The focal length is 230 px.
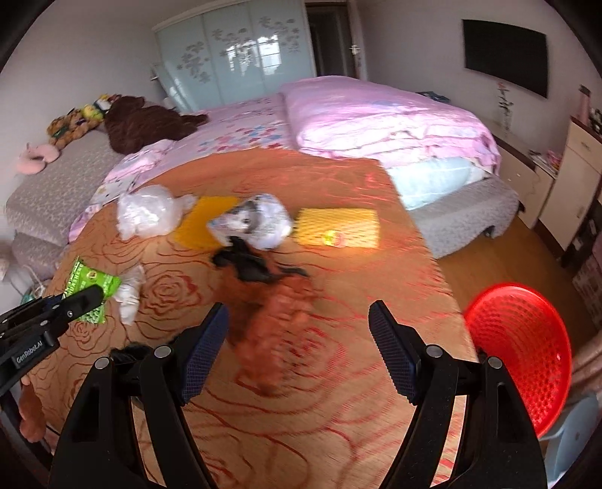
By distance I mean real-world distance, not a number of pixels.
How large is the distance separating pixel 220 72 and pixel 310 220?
3.747 m

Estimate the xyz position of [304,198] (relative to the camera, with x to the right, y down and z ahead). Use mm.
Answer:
(7, -63, 292)

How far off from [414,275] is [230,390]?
0.179 metres

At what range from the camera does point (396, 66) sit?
230.0 centimetres

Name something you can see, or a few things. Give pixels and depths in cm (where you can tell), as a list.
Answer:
- pink bed [376, 116]: 62.5 cm
- red mesh basket [523, 357]
- crumpled brown bag [274, 320]: 15.8 cm

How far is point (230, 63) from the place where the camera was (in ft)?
8.370

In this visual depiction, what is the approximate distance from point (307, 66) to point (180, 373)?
387.5cm

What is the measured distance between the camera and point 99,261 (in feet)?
0.851

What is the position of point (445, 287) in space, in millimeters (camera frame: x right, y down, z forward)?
(130, 35, 175)

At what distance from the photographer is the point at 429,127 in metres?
0.621

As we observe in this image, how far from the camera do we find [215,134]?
44.04 inches

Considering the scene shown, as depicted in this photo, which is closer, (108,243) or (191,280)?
(191,280)

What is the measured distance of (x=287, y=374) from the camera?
0.483 ft

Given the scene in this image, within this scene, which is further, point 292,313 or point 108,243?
point 108,243

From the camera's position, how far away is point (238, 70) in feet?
8.717

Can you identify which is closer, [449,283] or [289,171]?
[289,171]

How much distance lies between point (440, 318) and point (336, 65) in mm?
4053

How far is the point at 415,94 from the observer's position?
979 millimetres
